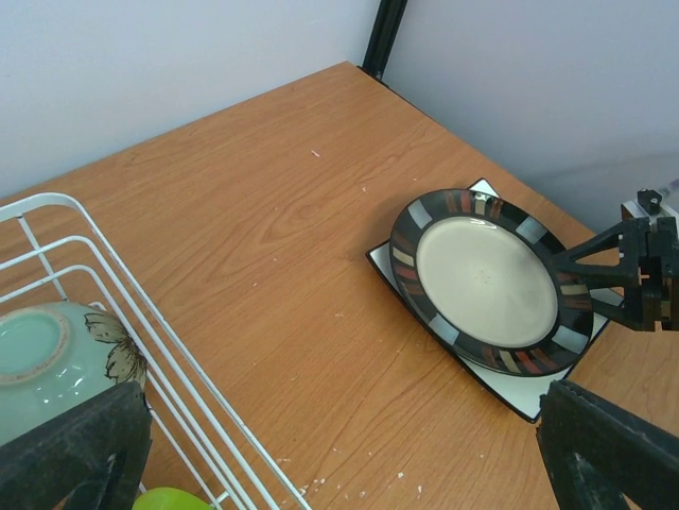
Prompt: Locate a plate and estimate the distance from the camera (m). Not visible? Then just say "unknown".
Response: (488, 282), 0.436 m

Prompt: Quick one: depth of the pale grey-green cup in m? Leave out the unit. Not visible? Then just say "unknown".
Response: 0.252

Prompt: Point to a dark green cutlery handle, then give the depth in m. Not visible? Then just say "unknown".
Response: unknown

